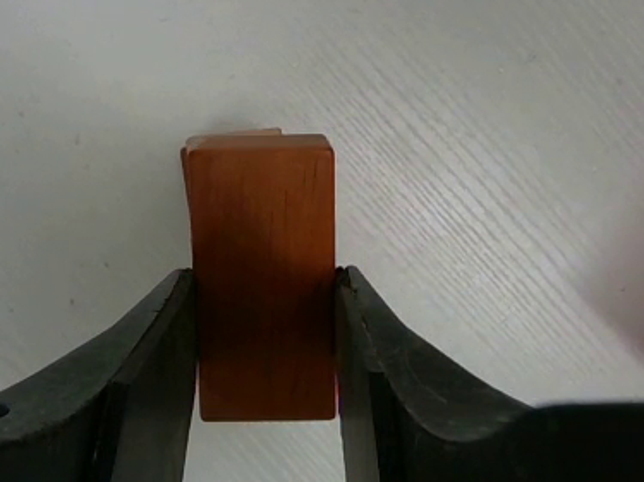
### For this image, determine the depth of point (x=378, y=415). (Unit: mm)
~79mm.

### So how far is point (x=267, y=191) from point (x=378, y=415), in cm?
~6.9cm.

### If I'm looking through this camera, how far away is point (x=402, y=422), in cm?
~7.0cm.

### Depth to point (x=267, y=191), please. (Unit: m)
~0.138m.

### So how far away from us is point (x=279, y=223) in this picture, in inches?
~5.5in.

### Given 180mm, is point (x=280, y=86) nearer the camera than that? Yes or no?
No.

